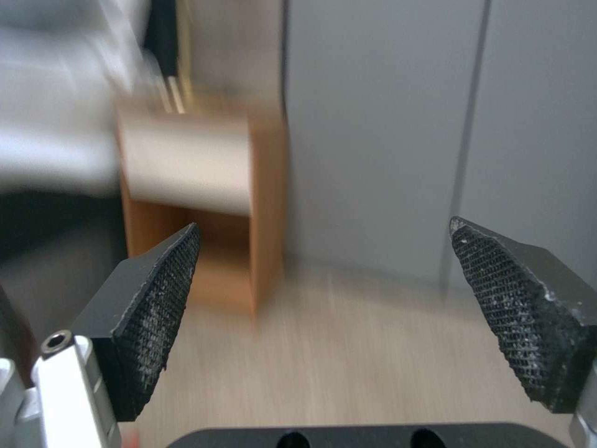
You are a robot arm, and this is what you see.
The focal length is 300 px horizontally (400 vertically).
<question>What's the z-distance of point column 399, row 413 from the camera? Measure in inches. Number only.</question>
<answer>24.8</answer>
<question>How far off is point column 217, row 145 from whoever took this picture? Measure in inches. Number only.</question>
<answer>29.4</answer>
<question>Between point column 470, row 38 and point column 399, row 413, what's the distance? Measure in inches. Number only.</question>
<answer>28.4</answer>
<question>What is the depth value of point column 470, row 38? Measure in inches. Number only.</question>
<answer>31.0</answer>
